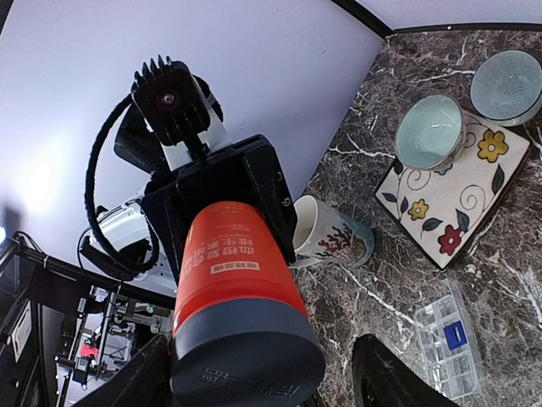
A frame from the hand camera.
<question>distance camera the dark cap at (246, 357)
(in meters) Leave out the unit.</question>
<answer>0.075</answer>
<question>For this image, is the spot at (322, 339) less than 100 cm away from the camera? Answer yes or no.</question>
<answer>yes</answer>
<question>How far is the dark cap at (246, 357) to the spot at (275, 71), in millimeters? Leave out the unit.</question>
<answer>698</answer>
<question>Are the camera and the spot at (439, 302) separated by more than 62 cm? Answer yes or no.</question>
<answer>no</answer>
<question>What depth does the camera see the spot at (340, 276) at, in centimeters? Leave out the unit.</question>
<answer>51.6</answer>
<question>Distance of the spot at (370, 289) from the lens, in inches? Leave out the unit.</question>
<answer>17.3</answer>
